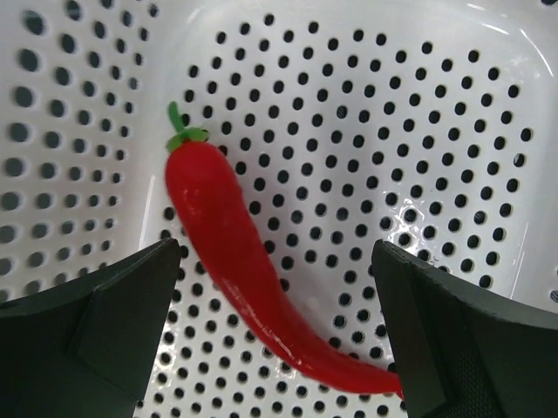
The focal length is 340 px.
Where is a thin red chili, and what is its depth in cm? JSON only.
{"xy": [202, 185], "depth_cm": 13.8}
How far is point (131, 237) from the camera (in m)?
0.171
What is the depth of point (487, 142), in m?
0.156
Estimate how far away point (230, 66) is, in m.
0.162
